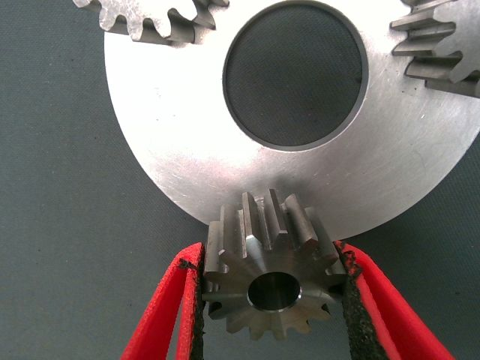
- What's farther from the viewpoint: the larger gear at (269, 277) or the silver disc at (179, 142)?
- The silver disc.
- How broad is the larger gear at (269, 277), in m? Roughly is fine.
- 0.04 meters.
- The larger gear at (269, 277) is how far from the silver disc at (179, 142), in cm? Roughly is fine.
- 6 centimeters.
